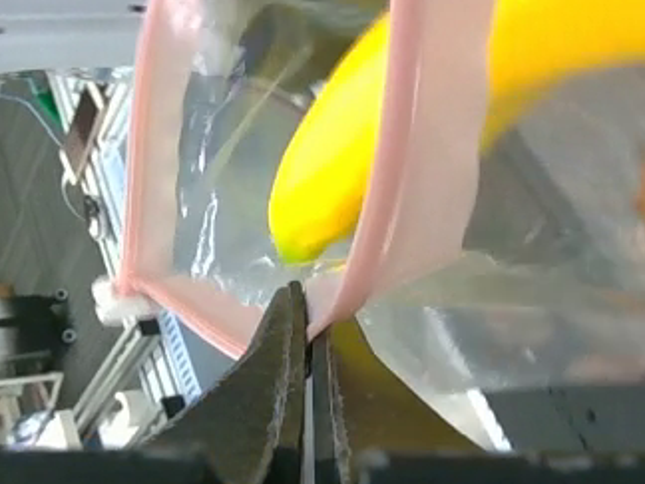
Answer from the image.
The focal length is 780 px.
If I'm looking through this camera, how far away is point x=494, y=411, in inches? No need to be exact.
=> Approximately 22 in
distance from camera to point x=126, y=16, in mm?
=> Approximately 495 mm
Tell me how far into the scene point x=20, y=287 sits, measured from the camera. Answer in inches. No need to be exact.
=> Approximately 148 in
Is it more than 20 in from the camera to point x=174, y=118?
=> No
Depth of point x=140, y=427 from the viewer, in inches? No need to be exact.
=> Approximately 37 in
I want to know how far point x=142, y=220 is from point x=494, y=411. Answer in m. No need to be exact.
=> Approximately 0.39 m
